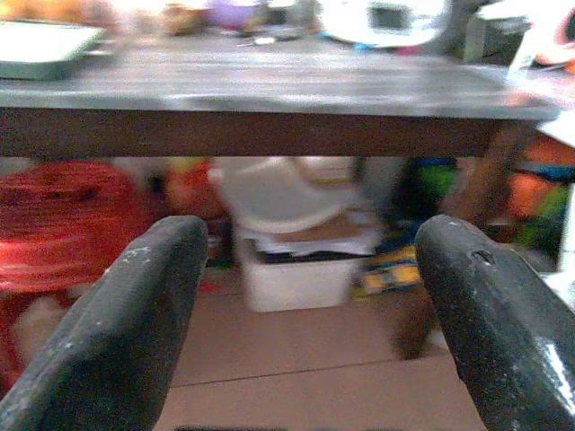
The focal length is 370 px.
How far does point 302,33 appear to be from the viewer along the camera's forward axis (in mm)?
884

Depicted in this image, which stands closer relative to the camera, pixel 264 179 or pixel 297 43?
pixel 297 43

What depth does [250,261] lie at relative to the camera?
0.94 metres

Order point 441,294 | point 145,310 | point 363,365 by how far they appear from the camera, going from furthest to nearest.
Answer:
1. point 363,365
2. point 441,294
3. point 145,310

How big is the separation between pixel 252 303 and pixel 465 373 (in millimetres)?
1015

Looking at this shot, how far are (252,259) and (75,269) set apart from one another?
417 millimetres

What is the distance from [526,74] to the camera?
758 millimetres

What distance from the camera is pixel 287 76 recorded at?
0.55 metres

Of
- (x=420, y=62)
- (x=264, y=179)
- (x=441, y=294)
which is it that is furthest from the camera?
(x=264, y=179)

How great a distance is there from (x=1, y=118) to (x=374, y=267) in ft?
3.08

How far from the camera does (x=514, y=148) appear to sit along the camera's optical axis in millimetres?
593

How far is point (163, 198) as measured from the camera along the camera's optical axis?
1.07 metres

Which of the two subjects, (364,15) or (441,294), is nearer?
(441,294)

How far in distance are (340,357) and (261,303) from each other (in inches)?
10.25

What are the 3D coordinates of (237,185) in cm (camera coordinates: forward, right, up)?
(106.4, -15.4, 8.3)

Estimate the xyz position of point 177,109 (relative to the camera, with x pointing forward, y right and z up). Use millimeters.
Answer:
(435, -135, 124)

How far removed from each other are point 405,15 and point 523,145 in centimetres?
42.0

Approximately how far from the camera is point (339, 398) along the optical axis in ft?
2.90

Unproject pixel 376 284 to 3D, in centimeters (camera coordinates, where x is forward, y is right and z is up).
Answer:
(111.1, 26.2, -21.3)

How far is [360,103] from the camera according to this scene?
1.560 ft

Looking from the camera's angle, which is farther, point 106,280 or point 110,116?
point 110,116

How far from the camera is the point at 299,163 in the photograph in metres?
1.19
